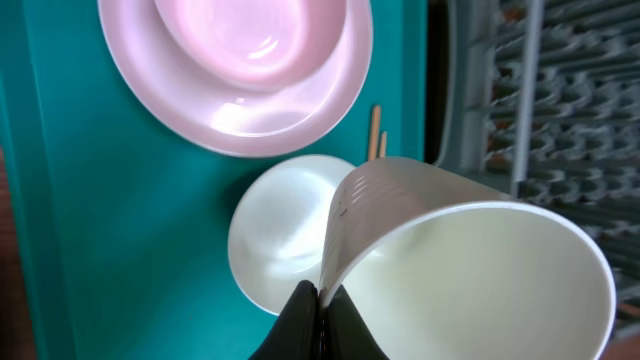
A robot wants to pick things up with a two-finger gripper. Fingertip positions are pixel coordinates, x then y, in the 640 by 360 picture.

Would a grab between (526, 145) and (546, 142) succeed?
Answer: Yes

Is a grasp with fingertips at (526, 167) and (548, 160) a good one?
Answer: No

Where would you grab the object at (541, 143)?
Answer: [[533, 123], [540, 161]]

